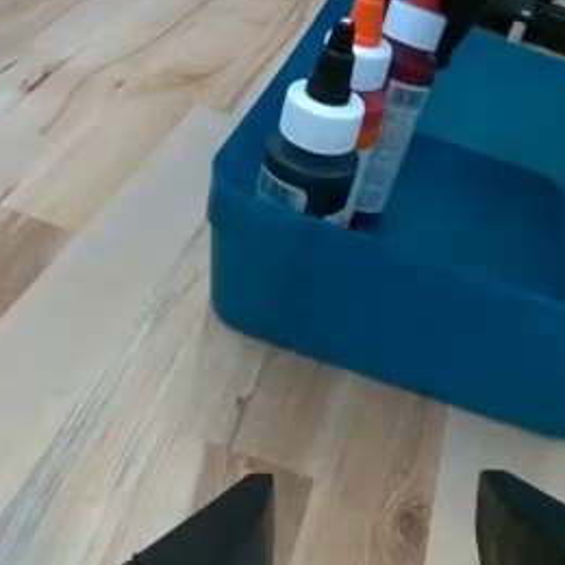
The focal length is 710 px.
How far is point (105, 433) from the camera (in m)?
0.244
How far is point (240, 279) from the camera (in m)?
0.270
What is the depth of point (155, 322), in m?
0.286
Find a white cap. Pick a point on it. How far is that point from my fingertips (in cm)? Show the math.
Where the fingertips would meet: pixel (383, 508), depth ≈ 11.0 cm
White cap: pixel (320, 127), depth ≈ 23.2 cm
Ahead = object depth − fingertip depth = 23.2 − 11.0 = 12.2 cm
Right of the fingertips ≈ -0.9 cm
Down from the fingertips ≈ -10.4 cm
Total distance = √(ahead² + right² + down²) = √(12.2² + (-0.9)² + (-10.4)²) = 16.1 cm
